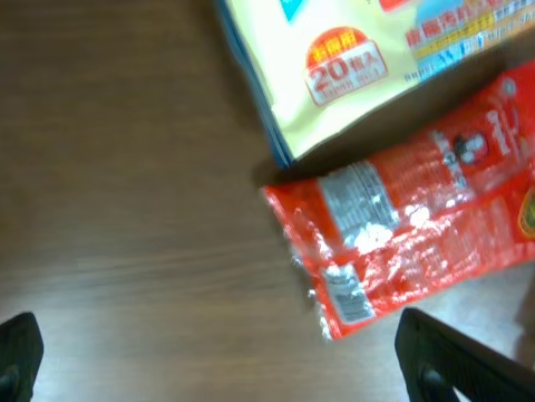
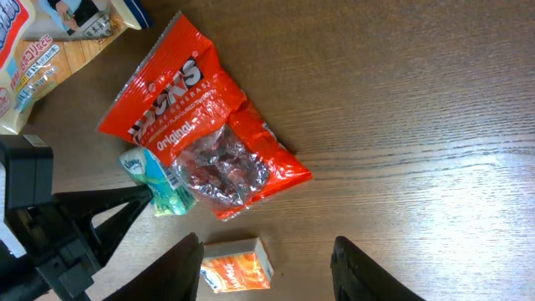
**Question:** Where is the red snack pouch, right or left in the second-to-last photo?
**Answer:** Right

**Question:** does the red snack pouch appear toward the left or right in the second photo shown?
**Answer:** Left

